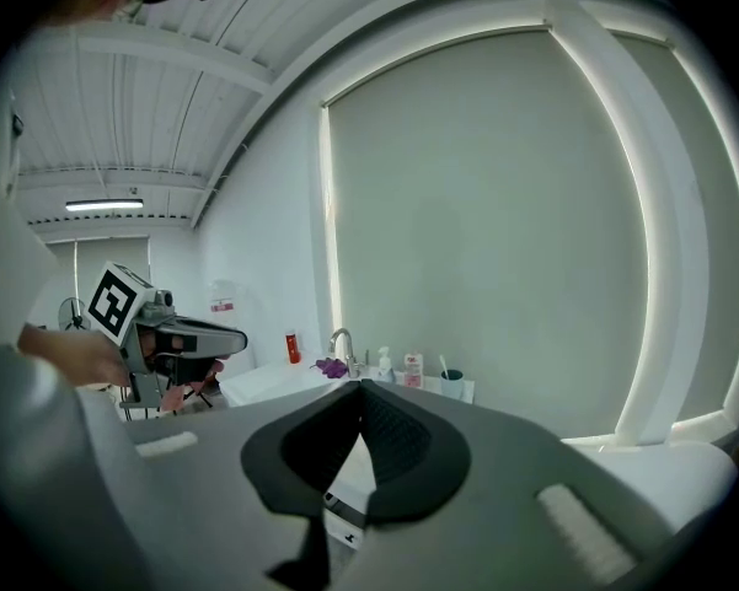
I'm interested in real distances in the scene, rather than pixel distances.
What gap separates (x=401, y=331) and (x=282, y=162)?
133.0 centimetres

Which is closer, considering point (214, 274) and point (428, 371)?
point (428, 371)

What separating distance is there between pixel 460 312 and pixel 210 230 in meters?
3.341

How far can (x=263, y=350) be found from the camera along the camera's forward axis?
4.757 ft

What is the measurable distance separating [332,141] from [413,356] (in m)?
1.329

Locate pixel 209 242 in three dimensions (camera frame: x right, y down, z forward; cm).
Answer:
(-249.4, -81.1, 227.6)

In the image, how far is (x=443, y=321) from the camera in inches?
31.12

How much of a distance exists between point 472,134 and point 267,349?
1.914 m

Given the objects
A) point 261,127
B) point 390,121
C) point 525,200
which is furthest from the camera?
point 261,127

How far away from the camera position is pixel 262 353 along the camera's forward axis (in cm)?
147.0

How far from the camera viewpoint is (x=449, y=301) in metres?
0.766

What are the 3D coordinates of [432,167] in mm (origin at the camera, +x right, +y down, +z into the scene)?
(286, -569, 710)

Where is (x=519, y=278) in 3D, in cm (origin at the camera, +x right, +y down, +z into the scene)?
(57.2, -6.1, 60.2)

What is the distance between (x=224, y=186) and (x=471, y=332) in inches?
115.99

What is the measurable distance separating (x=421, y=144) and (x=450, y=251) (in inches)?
21.03

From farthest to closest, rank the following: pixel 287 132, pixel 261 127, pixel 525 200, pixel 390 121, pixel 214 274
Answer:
pixel 214 274, pixel 261 127, pixel 287 132, pixel 390 121, pixel 525 200

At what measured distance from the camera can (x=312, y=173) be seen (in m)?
0.934

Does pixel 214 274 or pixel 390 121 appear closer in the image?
pixel 390 121

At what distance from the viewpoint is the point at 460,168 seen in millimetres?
649

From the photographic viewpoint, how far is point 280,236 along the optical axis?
1096 millimetres

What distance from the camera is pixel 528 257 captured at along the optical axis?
22.57 inches

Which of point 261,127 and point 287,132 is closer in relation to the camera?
point 287,132

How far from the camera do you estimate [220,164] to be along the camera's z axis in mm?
1465
